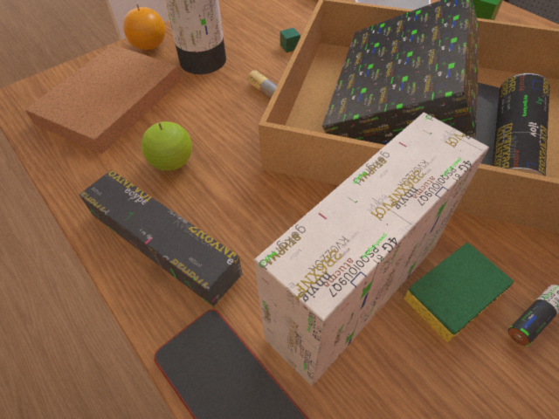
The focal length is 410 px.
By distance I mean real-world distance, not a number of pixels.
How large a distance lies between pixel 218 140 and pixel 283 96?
0.353 ft

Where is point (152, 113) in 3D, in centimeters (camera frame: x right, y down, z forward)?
(-18.4, -13.9, 59.7)

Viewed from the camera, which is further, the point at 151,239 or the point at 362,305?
the point at 151,239

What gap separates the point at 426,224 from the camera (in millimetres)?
321

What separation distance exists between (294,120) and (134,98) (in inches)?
8.93

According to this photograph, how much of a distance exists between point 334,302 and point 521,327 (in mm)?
235

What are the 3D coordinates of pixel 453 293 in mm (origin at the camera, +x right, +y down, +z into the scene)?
(167, 81, 395)

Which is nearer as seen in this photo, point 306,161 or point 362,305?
point 362,305

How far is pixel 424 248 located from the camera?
1.304ft

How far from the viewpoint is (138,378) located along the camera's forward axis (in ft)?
4.187

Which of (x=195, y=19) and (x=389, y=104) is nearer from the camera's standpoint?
(x=389, y=104)

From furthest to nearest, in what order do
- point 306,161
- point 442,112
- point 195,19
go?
point 195,19 > point 306,161 > point 442,112

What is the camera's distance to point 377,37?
0.568 metres

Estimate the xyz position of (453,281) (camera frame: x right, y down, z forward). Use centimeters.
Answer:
(17.0, 7.0, 40.3)

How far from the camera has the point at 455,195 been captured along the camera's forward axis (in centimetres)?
34.3

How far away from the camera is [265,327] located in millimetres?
366

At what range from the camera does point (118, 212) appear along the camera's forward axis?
0.442 meters

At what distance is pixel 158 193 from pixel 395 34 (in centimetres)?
37.4

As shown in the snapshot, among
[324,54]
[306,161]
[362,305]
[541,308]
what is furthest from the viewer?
[324,54]

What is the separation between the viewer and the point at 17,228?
162.0 cm

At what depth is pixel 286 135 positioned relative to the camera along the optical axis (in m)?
0.470

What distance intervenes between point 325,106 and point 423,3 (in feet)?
0.946

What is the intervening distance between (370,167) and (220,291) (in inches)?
7.81
